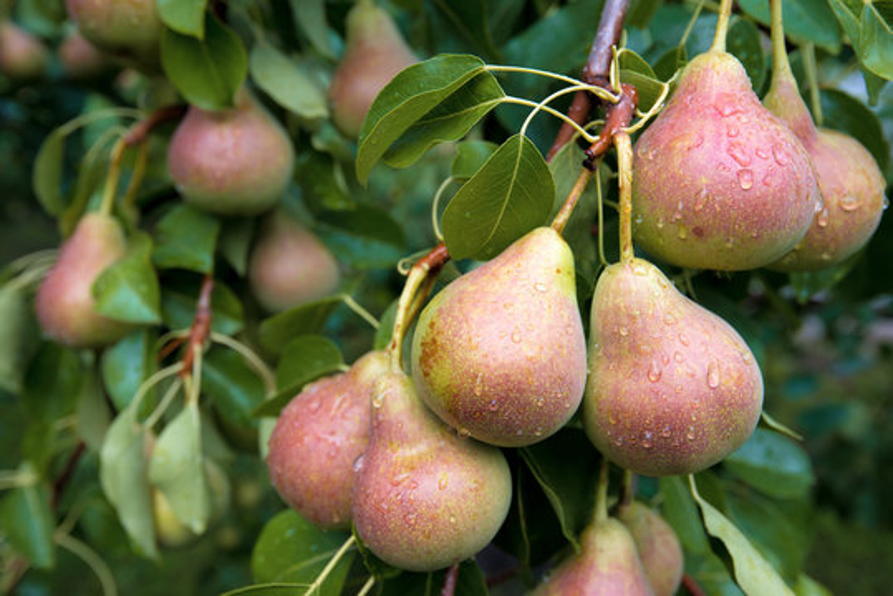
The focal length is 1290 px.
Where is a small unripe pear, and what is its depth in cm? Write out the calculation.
Pixel: (665, 376)
Edge pixels: (615, 264), (704, 467)
Size in pixels = √((704 − 615)² + (467 − 264)²) = 222 px
Physical size ≈ 7.6 cm
Distance from the camera = focal length × physical size ÷ size in pixels = 1290 × 7.6 ÷ 222 = 44.2 cm
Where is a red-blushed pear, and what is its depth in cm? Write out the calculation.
Pixel: (719, 174)
Edge pixels: (704, 53), (733, 270)
Size in pixels = √((733 − 704)² + (270 − 53)²) = 219 px
Physical size ≈ 7.5 cm
Distance from the camera = focal length × physical size ÷ size in pixels = 1290 × 7.5 ÷ 219 = 44.2 cm
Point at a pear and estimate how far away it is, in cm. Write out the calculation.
Pixel: (834, 181)
Edge pixels: (774, 32), (847, 257)
Size in pixels = √((847 − 774)² + (257 − 32)²) = 237 px
Physical size ≈ 9.3 cm
Distance from the camera = focal length × physical size ÷ size in pixels = 1290 × 9.3 ÷ 237 = 50.6 cm
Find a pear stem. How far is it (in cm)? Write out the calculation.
Pixel: (625, 194)
Edge pixels: (623, 131), (627, 262)
Size in pixels = √((627 − 623)² + (262 − 131)²) = 131 px
Physical size ≈ 4.5 cm
Distance from the camera = focal length × physical size ÷ size in pixels = 1290 × 4.5 ÷ 131 = 44.3 cm
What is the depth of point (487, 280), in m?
0.446
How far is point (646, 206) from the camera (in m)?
0.452
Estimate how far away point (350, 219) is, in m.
0.774
